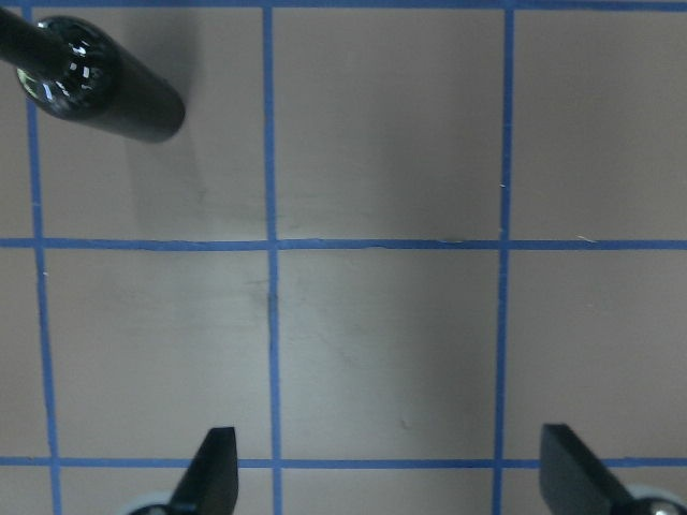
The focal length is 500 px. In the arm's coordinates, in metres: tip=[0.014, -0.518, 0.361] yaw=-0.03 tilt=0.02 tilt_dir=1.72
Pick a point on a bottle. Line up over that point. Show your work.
Bottle: at (75, 72)
Spot straight below the gripper: (359, 284)
Gap right in the picture ≈ -0.191 m
Gap up in the picture ≈ 0.168 m
Picture right, in the arm's axes = (cos(yaw), sin(yaw)) = (cos(-0.03), sin(-0.03)) = (1.000, -0.030)
Picture up, in the arm's axes = (-sin(yaw), cos(yaw)) = (0.030, 1.000)
Move = gap right · picture right + gap up · picture up = -0.191 · (1.000, -0.030) + 0.168 · (0.030, 1.000) = (-0.186, 0.174) m
Target = tip + move = (0.014, -0.518) + (-0.186, 0.174) = (-0.172, -0.344) m
Distance to move = √((-0.186)² + 0.174²) = 0.255 m
Lined up to begin with (within 0.02 m)? 0.255 ≥ 0.02, so no
